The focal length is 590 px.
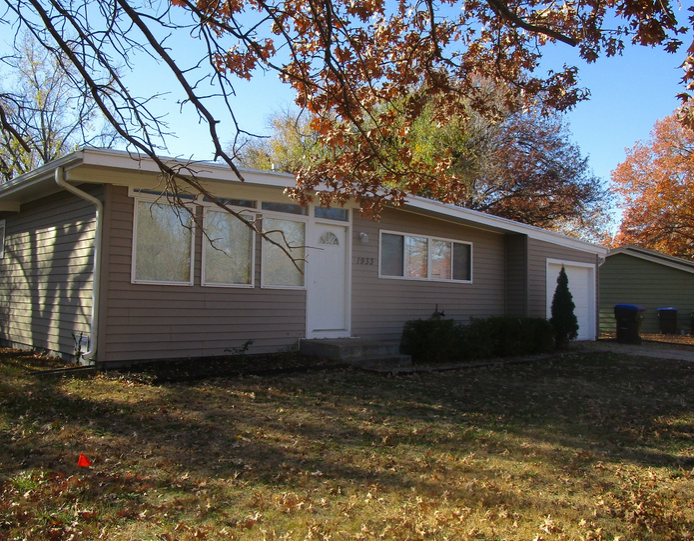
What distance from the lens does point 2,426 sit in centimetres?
534

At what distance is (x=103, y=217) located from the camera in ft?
26.8

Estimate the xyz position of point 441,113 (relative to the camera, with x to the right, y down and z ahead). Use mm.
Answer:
(1056, -1751, 6630)

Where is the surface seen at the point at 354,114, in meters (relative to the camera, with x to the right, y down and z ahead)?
(0.07, -1.45, 5.49)

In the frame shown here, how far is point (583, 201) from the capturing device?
87.2 feet

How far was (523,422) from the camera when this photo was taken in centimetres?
633

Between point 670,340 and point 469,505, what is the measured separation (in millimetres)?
16236

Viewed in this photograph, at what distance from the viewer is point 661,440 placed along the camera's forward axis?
227 inches

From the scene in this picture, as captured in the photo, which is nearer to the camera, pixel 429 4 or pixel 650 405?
pixel 429 4

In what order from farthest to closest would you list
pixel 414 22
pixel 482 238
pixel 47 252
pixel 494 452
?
pixel 482 238
pixel 47 252
pixel 414 22
pixel 494 452

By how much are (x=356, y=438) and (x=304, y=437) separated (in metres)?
0.49

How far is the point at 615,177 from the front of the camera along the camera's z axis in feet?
95.0

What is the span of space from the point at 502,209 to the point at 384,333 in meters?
16.0

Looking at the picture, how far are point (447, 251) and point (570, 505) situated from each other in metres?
9.59

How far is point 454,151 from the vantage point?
2246cm

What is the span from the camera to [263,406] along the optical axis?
656 cm

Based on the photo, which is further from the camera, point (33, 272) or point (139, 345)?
point (33, 272)

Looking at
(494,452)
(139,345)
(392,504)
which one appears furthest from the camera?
(139,345)

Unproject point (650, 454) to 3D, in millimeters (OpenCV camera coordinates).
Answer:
(2657, 1612, 5264)

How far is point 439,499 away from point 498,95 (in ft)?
58.9

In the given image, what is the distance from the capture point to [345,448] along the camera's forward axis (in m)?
5.09

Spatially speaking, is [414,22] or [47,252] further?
[47,252]

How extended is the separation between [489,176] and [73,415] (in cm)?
2123
